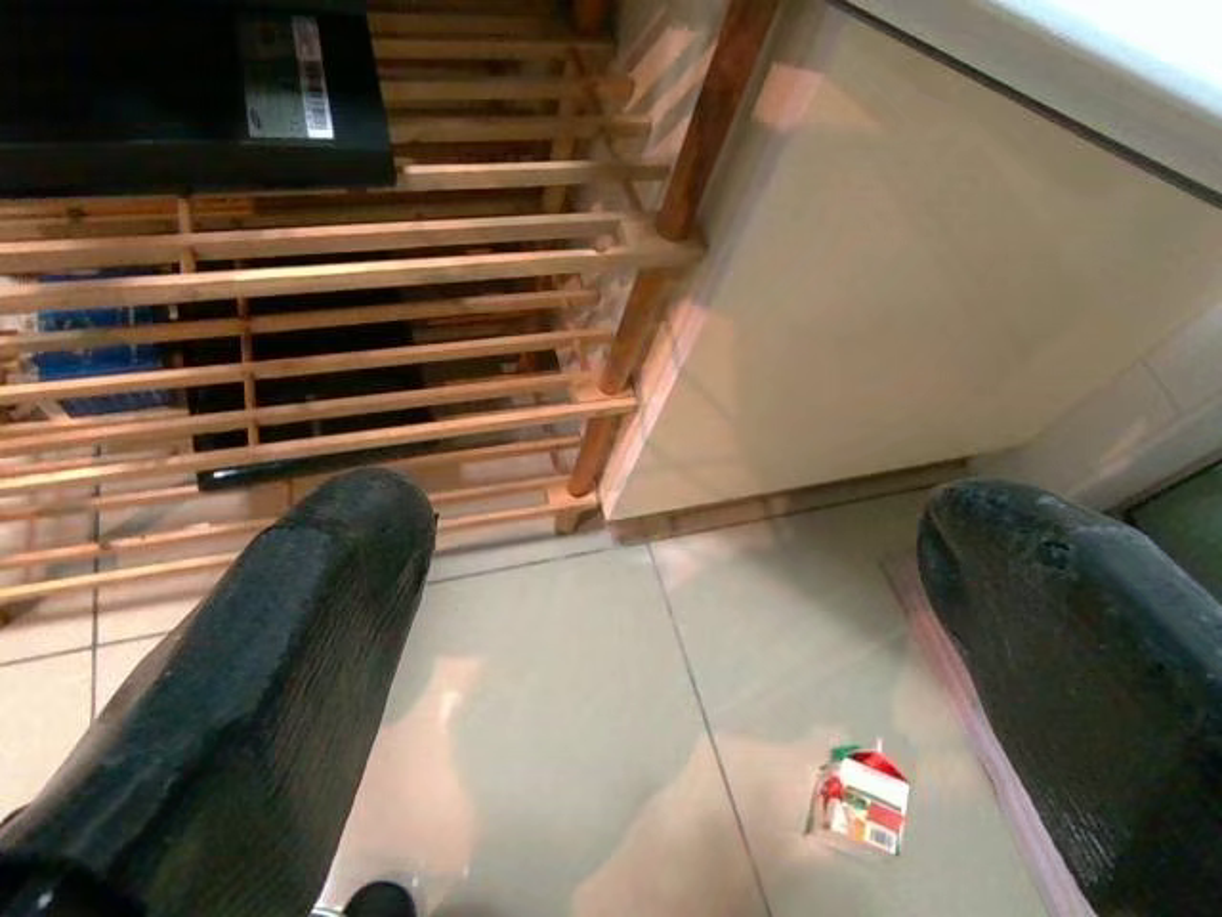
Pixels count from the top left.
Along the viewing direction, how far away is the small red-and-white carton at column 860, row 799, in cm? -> Maybe 77.7 cm.
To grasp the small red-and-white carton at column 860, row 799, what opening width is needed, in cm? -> 9.3 cm, roughly.
